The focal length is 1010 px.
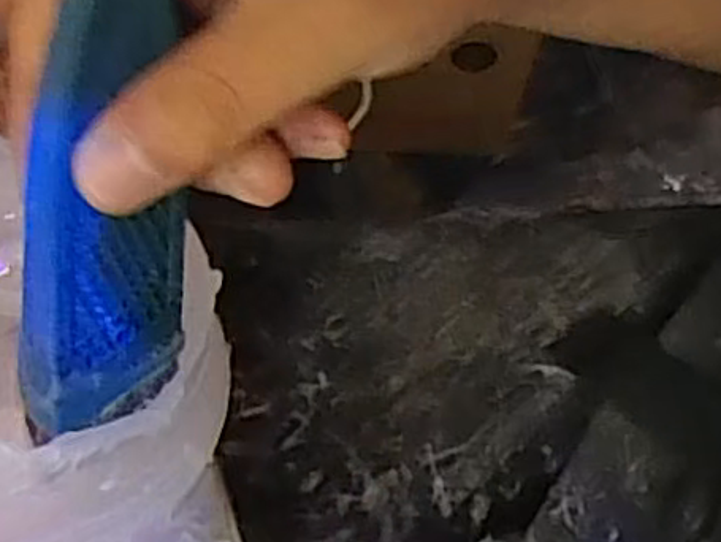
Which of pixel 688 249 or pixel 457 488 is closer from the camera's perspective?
pixel 457 488

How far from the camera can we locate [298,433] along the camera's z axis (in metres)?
0.408

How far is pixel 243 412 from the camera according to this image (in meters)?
0.409

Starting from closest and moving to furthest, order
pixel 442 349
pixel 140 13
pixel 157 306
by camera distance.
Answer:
pixel 140 13 → pixel 157 306 → pixel 442 349

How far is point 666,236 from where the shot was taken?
46.4cm

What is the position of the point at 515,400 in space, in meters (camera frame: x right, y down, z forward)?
(0.061, 0.050, 0.410)

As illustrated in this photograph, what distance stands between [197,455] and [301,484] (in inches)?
4.39

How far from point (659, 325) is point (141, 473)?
234mm

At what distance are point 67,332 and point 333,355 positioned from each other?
211mm

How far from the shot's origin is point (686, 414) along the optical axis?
395 millimetres

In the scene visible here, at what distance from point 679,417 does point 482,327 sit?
8.4 cm

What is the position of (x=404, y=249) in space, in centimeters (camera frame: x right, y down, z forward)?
(2.0, -1.0, 46.1)

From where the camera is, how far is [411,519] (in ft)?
1.298

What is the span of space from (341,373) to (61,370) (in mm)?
204

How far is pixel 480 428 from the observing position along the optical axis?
40.5 cm

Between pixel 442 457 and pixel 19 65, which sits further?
pixel 442 457

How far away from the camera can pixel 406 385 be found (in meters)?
0.417

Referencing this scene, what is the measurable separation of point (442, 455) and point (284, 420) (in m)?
0.064

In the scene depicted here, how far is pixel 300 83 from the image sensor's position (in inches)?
7.78

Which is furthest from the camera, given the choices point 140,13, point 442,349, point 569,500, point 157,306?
point 442,349

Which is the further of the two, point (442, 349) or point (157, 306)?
point (442, 349)

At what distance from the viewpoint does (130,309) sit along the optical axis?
0.762ft

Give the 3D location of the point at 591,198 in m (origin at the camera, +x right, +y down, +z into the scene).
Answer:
(0.244, -0.078, 1.084)
